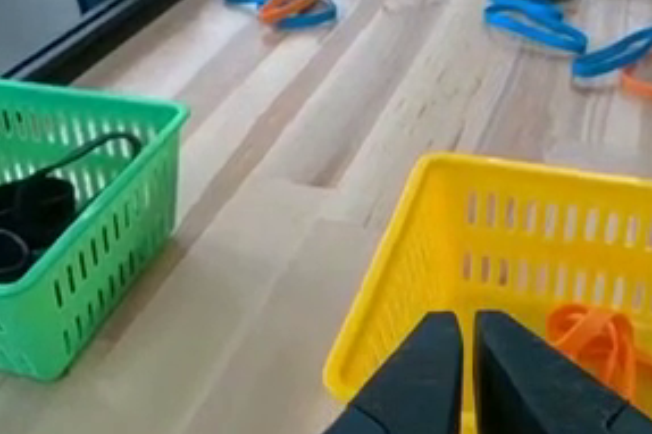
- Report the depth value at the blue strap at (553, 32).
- Looking through the camera, the blue strap at (553, 32) is about 460 millimeters away.
